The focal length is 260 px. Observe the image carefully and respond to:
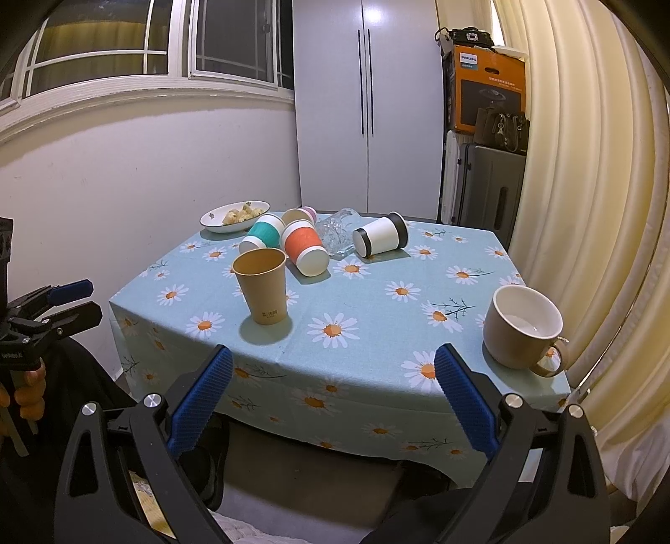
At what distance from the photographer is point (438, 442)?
27.8 cm

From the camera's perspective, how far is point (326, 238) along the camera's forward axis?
478 millimetres

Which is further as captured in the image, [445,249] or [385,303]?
[445,249]

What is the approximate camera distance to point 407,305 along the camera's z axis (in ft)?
1.192

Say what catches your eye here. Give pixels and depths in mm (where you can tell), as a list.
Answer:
- flowered tablecloth [377,301]: 375 mm
- teal-sleeved cup [262,235]: 472 mm
- brown paper cup [263,286]: 300 mm
- beige mug [521,327]
- orange-sleeved cup [302,247]: 417 mm
- pink cup [298,216]

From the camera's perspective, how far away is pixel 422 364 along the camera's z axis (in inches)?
10.68

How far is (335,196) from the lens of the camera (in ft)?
5.887

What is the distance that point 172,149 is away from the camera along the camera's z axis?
734mm

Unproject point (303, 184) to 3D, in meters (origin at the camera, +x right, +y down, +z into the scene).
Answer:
(-0.206, -0.692, 1.801)

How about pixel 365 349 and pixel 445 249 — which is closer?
pixel 365 349

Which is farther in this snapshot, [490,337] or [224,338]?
[224,338]

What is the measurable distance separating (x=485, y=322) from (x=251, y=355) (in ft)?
0.949

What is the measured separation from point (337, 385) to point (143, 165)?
2.916ft

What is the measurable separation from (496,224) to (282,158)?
53.44 inches

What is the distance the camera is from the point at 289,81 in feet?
4.606

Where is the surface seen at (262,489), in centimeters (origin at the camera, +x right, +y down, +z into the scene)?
(-16.4, 49.9, 43.9)

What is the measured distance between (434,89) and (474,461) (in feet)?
5.855

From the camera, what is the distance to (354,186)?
171.5 centimetres
